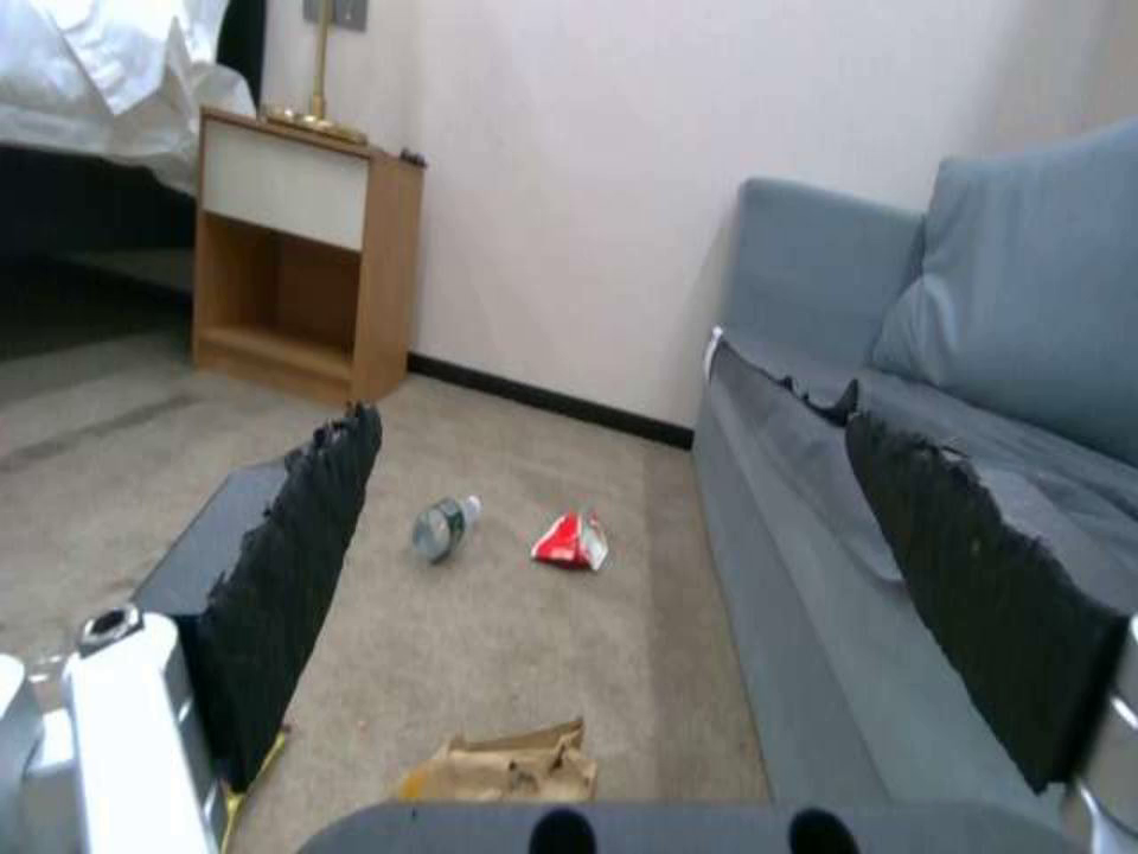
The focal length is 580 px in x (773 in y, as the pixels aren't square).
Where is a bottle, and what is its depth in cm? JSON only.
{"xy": [440, 527], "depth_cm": 85.6}
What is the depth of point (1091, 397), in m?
0.90
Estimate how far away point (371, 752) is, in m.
0.57
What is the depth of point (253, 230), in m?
1.45
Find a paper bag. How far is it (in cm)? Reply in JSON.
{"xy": [503, 768], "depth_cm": 51.0}
